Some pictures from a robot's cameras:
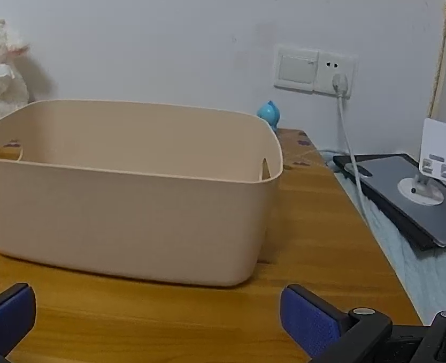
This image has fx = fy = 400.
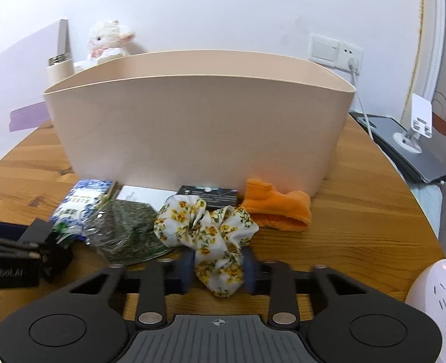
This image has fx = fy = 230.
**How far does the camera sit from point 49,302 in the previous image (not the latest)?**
31.7 centimeters.

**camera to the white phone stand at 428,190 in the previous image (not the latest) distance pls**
71.6 centimeters.

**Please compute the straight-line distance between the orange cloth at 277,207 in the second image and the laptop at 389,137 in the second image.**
52.4 centimeters.

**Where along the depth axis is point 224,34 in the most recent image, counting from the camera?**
55.0 centimeters.

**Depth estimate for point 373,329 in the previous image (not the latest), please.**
8.3 centimeters.

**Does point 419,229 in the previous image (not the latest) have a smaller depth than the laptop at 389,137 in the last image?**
No.

